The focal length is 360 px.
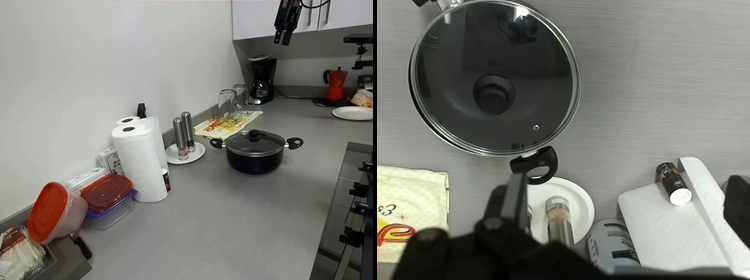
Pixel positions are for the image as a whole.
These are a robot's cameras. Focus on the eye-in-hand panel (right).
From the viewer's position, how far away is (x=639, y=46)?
2.072ft

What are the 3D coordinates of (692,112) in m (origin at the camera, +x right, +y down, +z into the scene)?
(0.251, -0.053, 0.709)

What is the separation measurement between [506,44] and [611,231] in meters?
0.468

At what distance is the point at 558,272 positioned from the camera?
8.7 cm

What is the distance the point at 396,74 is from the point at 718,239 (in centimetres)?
60.2

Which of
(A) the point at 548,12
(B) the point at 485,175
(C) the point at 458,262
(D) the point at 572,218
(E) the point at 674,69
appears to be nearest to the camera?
(C) the point at 458,262

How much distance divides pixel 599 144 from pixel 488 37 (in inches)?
12.73

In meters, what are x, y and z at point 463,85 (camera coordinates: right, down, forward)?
(-0.148, -0.081, 0.536)

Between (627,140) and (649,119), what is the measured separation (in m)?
0.059

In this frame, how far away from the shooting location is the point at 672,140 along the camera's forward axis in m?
0.738

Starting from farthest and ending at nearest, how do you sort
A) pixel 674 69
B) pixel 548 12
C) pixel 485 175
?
pixel 485 175, pixel 674 69, pixel 548 12

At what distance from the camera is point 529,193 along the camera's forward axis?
0.757 metres

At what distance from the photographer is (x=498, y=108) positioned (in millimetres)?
493

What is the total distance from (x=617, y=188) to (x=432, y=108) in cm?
42.9

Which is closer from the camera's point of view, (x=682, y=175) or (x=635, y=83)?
(x=635, y=83)

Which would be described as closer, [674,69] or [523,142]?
[523,142]

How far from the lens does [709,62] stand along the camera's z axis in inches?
25.90

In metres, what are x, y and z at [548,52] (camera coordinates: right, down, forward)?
(-0.021, -0.123, 0.514)

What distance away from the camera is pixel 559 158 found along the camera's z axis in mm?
734

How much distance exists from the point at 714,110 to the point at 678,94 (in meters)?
0.086

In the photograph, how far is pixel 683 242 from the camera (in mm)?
628

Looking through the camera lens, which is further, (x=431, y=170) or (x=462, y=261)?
(x=431, y=170)

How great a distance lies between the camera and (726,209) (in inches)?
6.41
